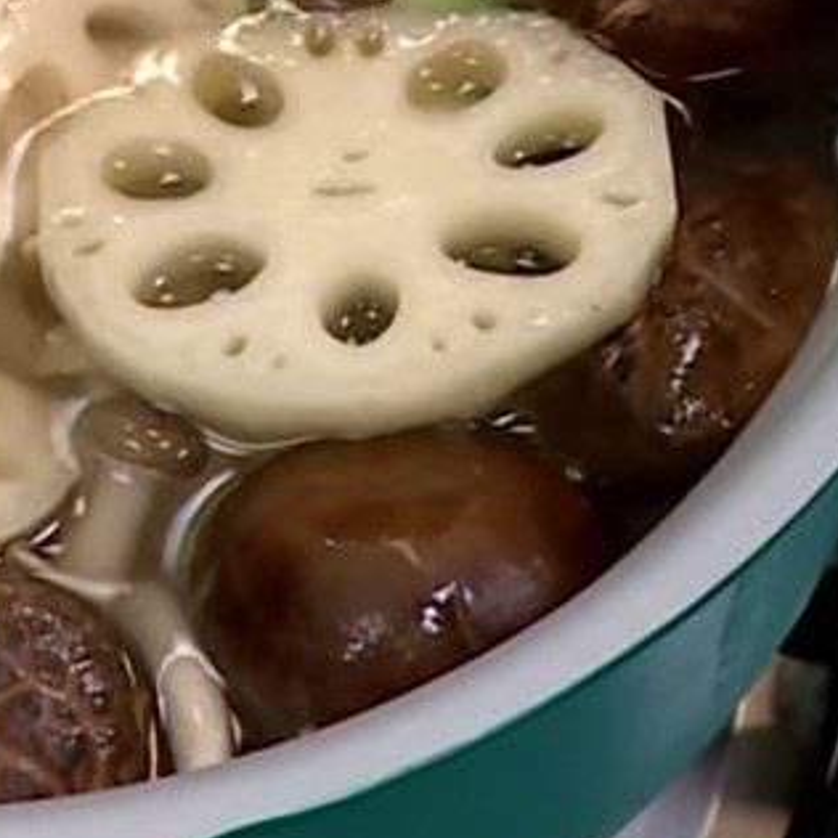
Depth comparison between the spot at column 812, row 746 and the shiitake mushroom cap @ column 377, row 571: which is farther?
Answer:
spot at column 812, row 746
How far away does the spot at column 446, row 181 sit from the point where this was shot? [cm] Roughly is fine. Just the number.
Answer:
55
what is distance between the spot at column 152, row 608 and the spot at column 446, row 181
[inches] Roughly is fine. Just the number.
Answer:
2
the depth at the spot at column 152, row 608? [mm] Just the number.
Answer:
545
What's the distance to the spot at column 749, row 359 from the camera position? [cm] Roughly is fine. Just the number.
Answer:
54
